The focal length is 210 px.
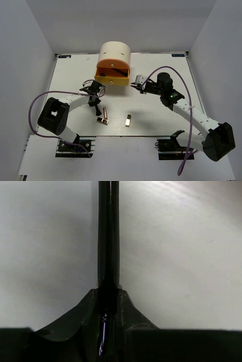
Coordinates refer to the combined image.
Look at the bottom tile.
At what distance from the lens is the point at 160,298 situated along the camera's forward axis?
0.527ft

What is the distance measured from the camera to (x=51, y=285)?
0.498ft

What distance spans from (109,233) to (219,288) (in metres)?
0.095

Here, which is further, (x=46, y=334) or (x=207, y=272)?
(x=207, y=272)

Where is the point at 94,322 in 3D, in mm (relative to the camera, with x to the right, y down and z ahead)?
(-16, 29, 119)

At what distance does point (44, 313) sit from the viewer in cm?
16.1

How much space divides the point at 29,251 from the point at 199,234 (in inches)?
4.58

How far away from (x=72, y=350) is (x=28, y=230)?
0.098 metres

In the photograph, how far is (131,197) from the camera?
0.130 m

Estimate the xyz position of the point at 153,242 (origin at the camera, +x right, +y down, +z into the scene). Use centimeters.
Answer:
(2.2, -2.0, 14.2)

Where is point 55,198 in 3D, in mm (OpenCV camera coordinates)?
(-40, -45, 128)

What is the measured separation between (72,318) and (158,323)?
98 millimetres

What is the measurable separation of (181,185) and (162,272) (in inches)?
2.32

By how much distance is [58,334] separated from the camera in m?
0.071

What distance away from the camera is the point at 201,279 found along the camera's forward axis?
15.6 centimetres

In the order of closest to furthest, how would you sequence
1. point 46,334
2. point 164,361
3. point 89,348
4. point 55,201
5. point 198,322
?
1. point 164,361
2. point 46,334
3. point 89,348
4. point 55,201
5. point 198,322

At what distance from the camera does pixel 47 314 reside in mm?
162

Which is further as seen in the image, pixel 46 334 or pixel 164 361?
pixel 46 334

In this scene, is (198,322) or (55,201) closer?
(55,201)

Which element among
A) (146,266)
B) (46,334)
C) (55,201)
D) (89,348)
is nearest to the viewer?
(46,334)

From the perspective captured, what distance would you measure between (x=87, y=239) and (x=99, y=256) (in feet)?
0.047

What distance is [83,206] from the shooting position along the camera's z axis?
13.1cm

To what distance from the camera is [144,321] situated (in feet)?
0.293
